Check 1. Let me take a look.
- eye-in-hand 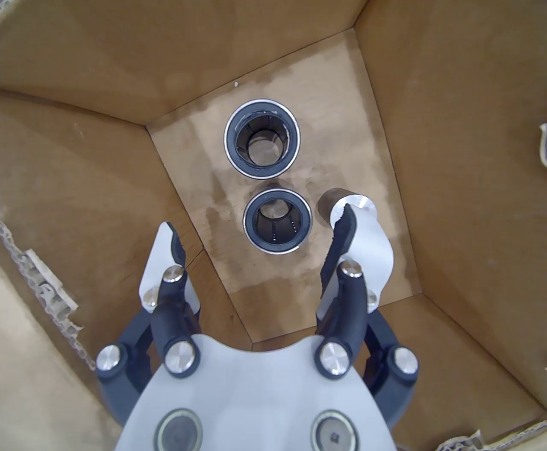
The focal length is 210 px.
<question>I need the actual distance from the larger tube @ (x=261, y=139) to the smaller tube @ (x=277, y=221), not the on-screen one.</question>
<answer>8.1 centimeters</answer>
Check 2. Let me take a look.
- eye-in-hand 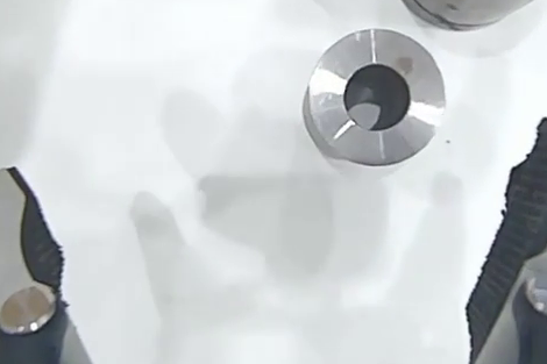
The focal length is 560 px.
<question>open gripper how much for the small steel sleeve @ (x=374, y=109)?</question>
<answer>3.9 centimeters</answer>
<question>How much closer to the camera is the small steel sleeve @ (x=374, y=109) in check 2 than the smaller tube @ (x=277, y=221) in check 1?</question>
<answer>5.0 centimeters</answer>
